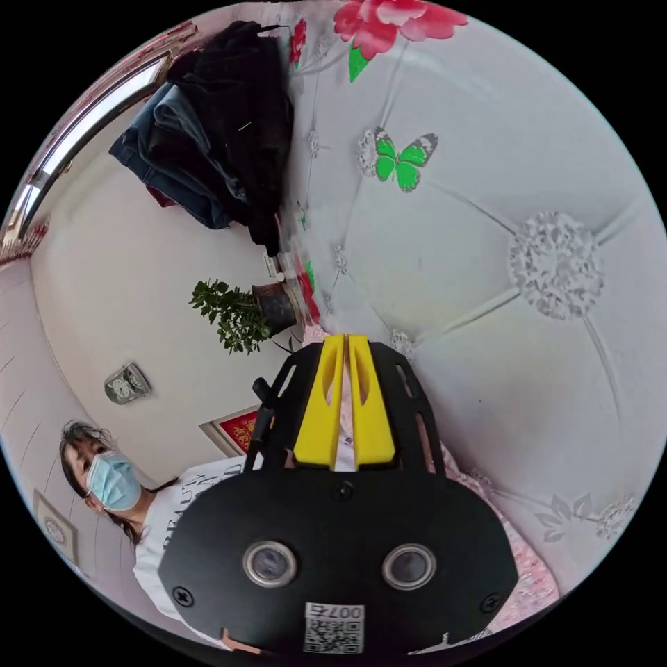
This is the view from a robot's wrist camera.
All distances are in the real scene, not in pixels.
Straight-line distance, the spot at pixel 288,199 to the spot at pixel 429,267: 351 mm.
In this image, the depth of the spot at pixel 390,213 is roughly 101 mm.
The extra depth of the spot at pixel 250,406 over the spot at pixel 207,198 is 1148 mm.
